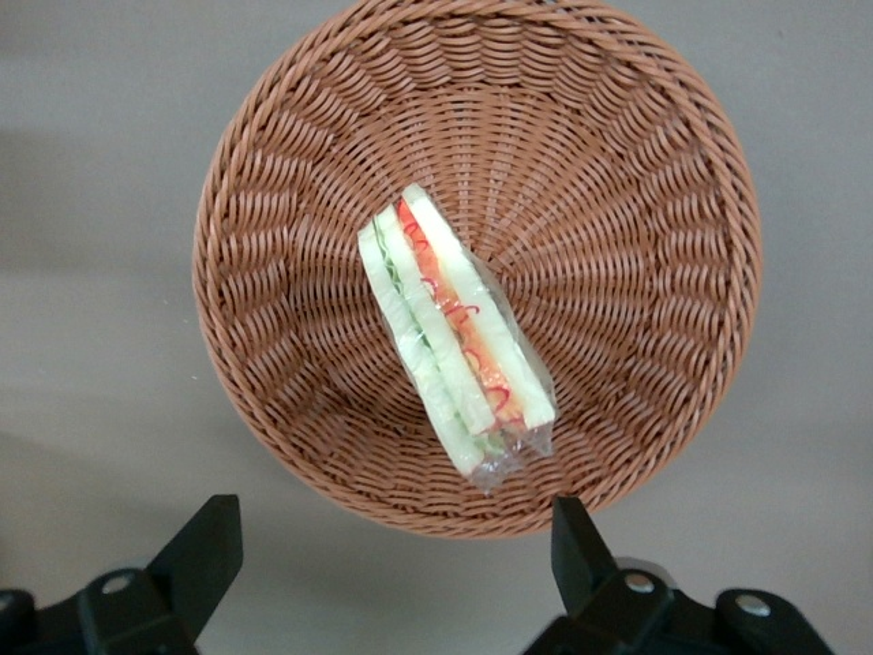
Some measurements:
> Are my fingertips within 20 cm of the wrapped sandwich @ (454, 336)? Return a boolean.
True
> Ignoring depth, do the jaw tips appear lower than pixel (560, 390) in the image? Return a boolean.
True
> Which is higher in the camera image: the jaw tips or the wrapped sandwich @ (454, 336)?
The wrapped sandwich @ (454, 336)
